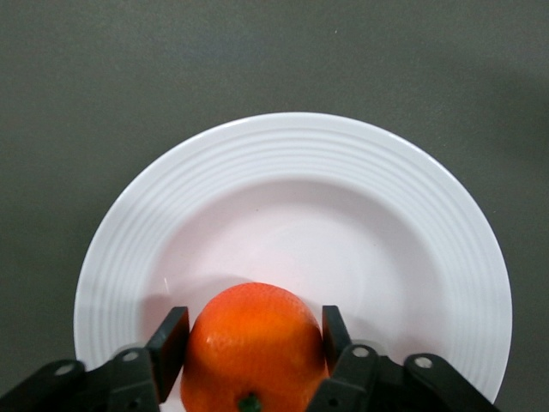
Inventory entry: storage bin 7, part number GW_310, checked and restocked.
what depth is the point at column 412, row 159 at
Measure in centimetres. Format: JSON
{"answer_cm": 16.4}

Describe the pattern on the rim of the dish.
The rim has fine raised rings running around it in concentric circles.

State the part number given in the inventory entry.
The part number is GW_310.

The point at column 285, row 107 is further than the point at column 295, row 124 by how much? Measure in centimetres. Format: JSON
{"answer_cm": 2.9}

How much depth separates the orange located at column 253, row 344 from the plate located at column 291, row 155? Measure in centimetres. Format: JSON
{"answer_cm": 3.5}

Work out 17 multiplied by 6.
102

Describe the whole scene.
A white plate rests on a dark grey surface. At the bottom of the view, the two black fingers of a gripper are on either side of an orange fruit with a green stem end.

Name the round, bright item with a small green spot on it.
It is an orange-coloured fruit that looks like an orange or a mandarin.

